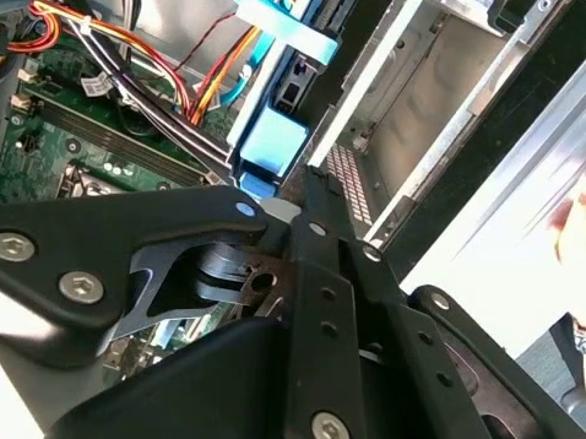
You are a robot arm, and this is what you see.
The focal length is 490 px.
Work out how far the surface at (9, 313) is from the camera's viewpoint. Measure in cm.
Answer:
Depth: 6.6 centimeters.
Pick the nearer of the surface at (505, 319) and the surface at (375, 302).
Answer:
The surface at (375, 302) is nearer.
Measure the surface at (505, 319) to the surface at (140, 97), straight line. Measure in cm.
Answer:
Around 39.1 centimeters, point to point.
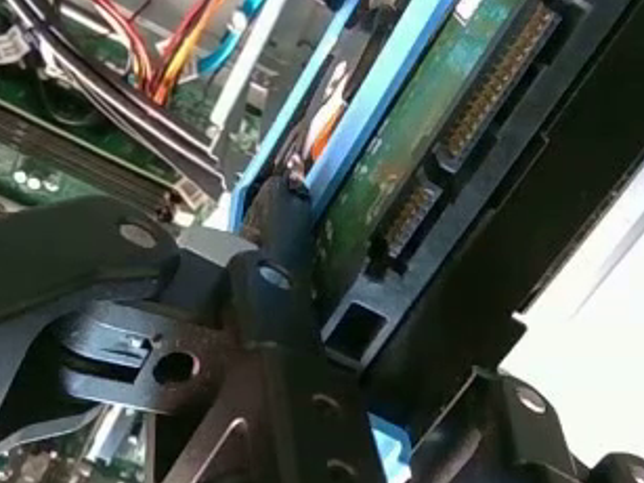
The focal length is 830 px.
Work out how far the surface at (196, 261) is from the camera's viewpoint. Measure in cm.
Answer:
Depth: 12.4 centimeters.
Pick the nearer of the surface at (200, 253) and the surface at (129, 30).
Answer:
The surface at (200, 253) is nearer.
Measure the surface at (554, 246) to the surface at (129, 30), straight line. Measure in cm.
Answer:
Around 24.2 centimeters, point to point.
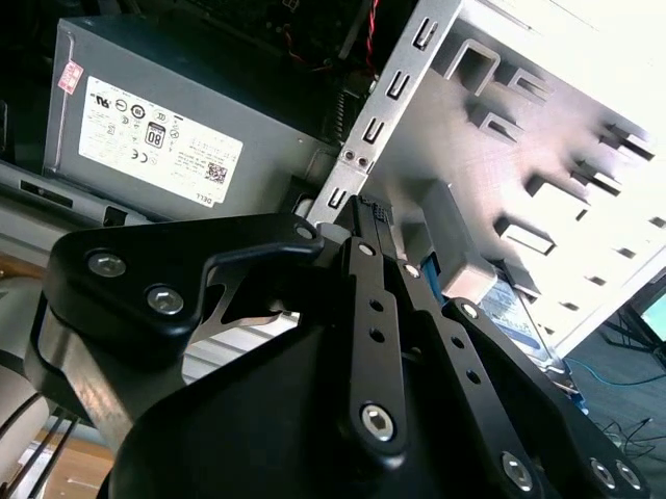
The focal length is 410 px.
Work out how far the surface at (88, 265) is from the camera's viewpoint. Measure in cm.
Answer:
Depth: 7.4 centimeters.
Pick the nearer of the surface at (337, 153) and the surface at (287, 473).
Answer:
The surface at (287, 473) is nearer.
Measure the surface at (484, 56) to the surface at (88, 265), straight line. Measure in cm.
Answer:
Around 30.0 centimeters, point to point.
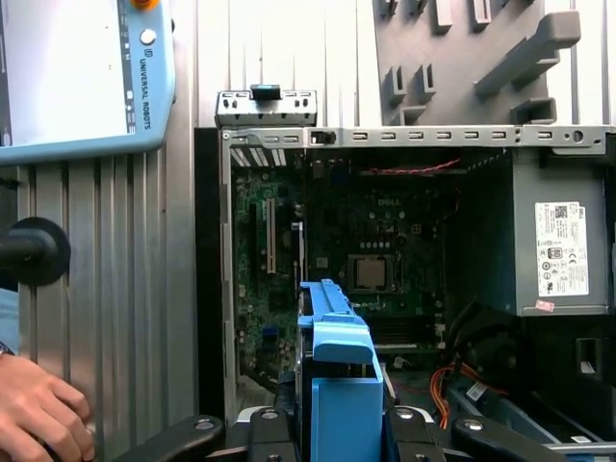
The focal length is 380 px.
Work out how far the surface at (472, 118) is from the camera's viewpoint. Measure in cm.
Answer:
Depth: 46.7 centimeters.
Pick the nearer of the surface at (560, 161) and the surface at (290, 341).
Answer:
The surface at (560, 161) is nearer.
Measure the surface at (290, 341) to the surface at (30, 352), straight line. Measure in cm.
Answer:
Around 32.0 centimeters, point to point.
